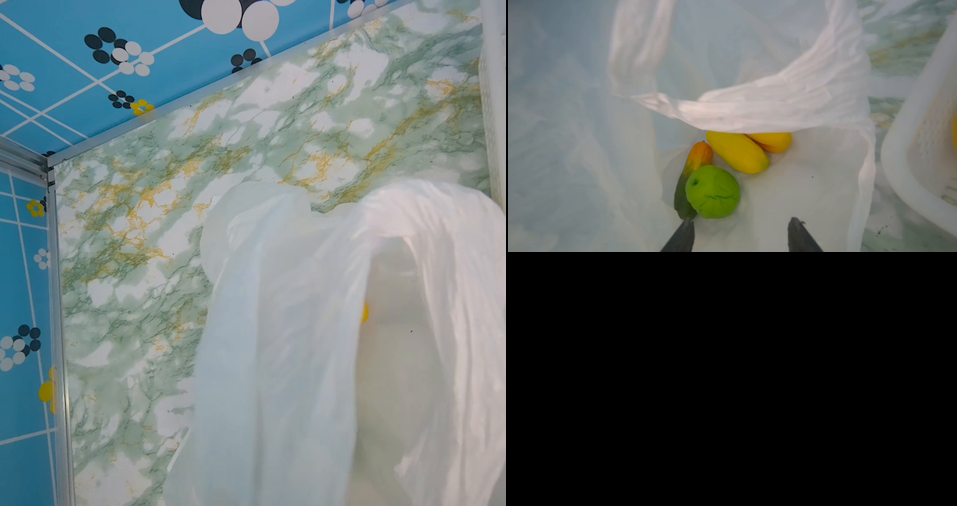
the green apple seen at (712,194) forward distance from tips along the gripper's axis:
4.7 in
the green apple seen at (712,194) horizontal offset from tool tip:
left 1.4 in
axial distance tip to the orange-green fruit seen at (696,162):
7.3 in
the orange-green fruit seen at (696,162) offset left or right of the fingertips:
left 2.8 in
